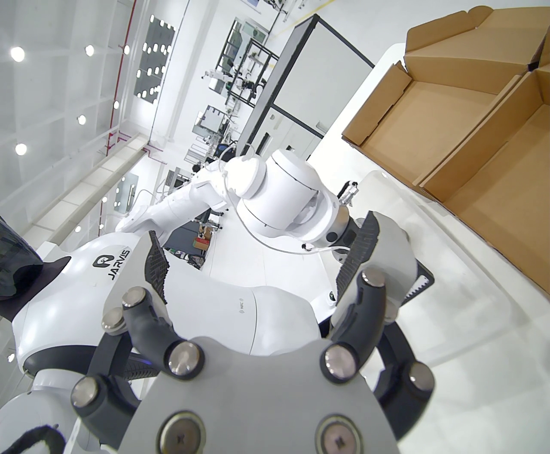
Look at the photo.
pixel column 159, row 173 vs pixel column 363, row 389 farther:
Pixel column 159, row 173
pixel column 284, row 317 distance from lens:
502 millimetres
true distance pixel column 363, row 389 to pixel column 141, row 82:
7245 millimetres
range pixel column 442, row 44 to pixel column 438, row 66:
98 millimetres
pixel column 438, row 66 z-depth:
389 millimetres
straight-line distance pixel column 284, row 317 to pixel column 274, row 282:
1903 millimetres
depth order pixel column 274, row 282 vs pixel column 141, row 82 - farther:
Pixel column 141, row 82
